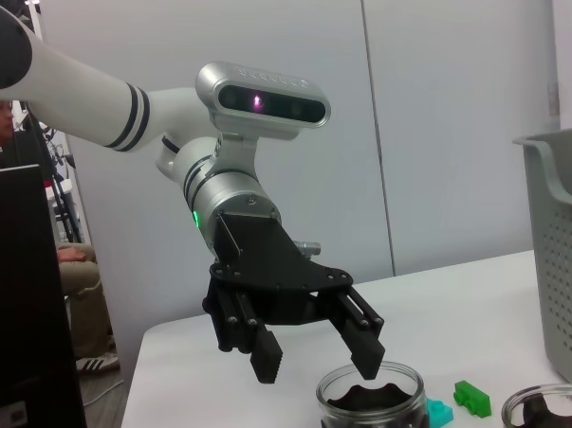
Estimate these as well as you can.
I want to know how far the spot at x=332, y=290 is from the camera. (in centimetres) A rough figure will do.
38 centimetres
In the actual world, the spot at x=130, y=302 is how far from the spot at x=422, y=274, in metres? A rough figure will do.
0.41 metres
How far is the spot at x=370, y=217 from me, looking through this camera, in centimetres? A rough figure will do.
83 centimetres
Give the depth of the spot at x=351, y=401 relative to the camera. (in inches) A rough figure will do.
17 inches
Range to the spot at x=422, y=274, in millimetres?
804 millimetres
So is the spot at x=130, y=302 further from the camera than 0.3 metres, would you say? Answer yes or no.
yes
